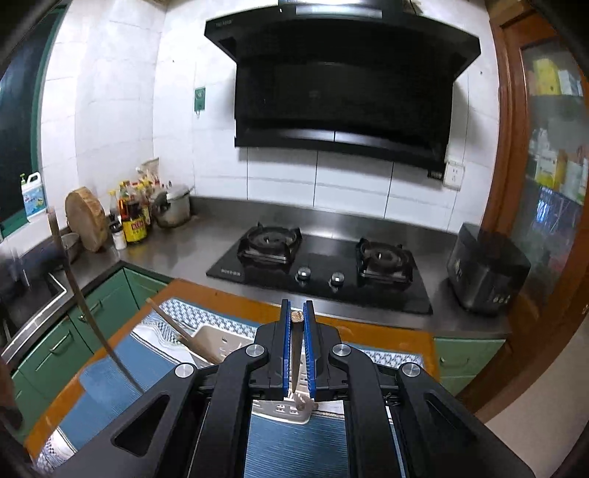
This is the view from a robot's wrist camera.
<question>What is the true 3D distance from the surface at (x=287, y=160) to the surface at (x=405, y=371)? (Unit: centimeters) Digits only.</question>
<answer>99.5</answer>
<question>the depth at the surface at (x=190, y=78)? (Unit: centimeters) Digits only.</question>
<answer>84.0</answer>
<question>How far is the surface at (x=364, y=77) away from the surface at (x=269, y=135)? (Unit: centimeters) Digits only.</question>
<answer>46.1</answer>
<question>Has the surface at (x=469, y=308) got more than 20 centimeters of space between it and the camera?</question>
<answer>yes</answer>
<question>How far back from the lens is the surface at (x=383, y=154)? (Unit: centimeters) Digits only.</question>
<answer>78.6</answer>
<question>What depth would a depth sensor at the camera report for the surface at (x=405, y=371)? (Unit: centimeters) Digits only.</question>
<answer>6.5</answer>
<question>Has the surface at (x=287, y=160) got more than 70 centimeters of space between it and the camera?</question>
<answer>yes</answer>
